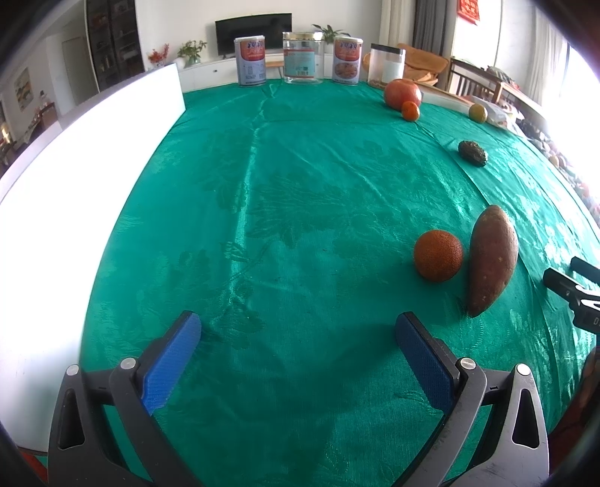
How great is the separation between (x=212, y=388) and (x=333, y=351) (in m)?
0.062

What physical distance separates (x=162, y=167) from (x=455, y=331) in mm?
291

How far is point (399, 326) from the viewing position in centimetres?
10.3

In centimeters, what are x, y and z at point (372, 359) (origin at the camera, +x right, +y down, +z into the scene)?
(3.7, 5.5, 10.0)

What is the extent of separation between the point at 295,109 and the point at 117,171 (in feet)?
0.822

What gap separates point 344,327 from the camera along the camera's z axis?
0.111m

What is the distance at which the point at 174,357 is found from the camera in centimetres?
7.8

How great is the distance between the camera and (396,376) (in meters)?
0.094

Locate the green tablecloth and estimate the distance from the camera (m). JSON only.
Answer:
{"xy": [300, 210], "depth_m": 0.162}

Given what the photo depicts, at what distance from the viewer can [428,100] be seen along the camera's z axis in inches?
15.32

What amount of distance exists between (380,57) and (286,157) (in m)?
0.433

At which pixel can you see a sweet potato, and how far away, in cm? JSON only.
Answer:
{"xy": [491, 259], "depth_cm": 10.3}

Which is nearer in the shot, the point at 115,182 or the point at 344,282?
the point at 344,282

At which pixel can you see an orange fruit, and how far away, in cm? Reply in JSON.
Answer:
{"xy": [438, 255], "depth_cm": 11.1}

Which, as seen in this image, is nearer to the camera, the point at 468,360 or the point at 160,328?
the point at 468,360

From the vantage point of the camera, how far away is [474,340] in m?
0.100

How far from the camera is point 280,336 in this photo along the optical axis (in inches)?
4.27

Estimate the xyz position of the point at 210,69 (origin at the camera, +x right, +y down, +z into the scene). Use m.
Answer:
(-0.981, -2.009, 1.902)

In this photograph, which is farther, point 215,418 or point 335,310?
point 335,310

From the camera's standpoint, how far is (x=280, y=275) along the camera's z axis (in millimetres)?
131
